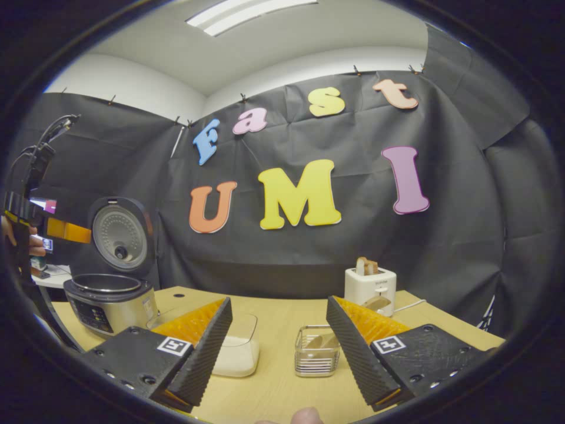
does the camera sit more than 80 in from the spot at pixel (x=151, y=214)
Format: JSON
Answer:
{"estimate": false}
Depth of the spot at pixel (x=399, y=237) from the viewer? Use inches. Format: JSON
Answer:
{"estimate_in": 24.6}
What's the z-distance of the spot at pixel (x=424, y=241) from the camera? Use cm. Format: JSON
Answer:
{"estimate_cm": 58.2}
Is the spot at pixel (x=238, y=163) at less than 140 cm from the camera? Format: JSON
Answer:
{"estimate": true}
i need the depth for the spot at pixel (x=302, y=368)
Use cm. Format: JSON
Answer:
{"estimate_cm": 20.9}
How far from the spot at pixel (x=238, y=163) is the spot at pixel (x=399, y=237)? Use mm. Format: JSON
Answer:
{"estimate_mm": 896}
